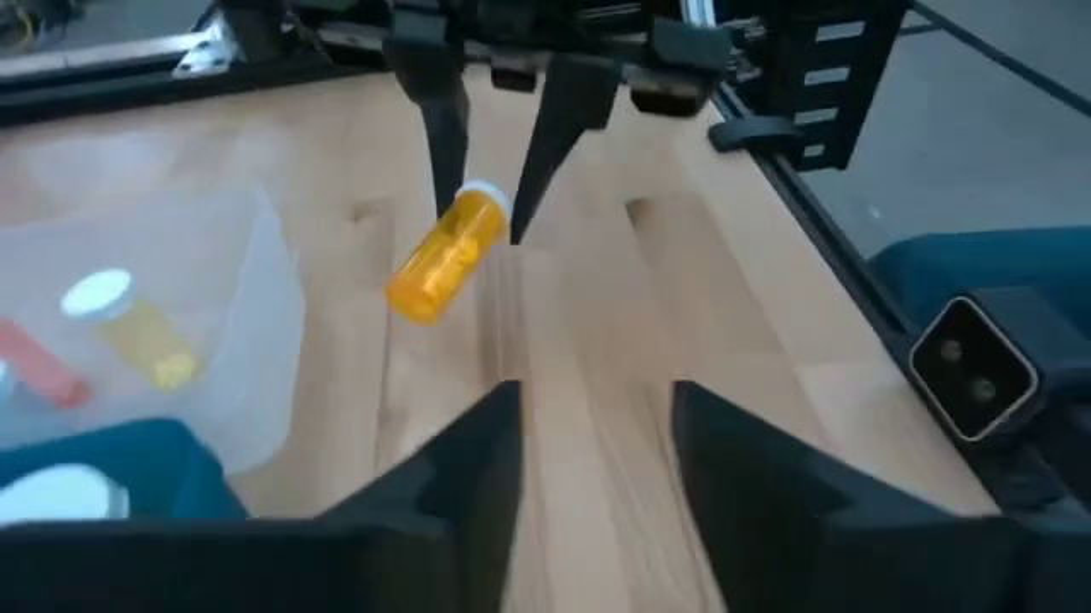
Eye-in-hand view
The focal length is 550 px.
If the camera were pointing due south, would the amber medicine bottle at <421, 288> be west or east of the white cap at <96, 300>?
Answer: west
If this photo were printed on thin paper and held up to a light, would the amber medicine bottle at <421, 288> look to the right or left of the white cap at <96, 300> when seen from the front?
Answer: right
